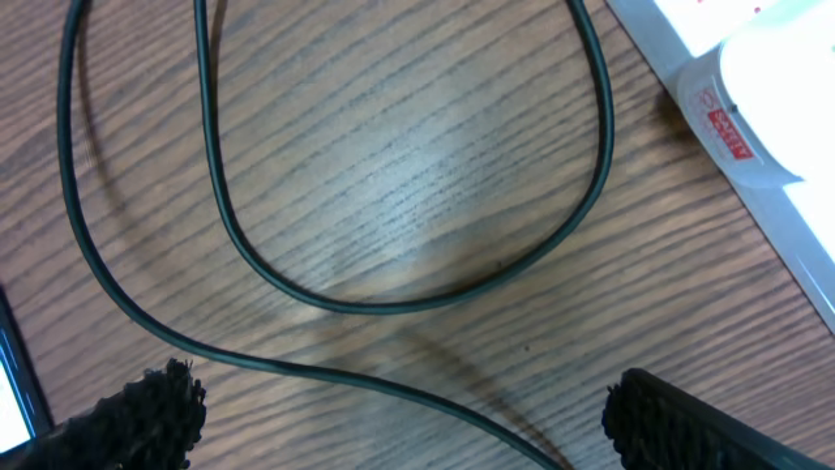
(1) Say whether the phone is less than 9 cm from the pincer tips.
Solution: No
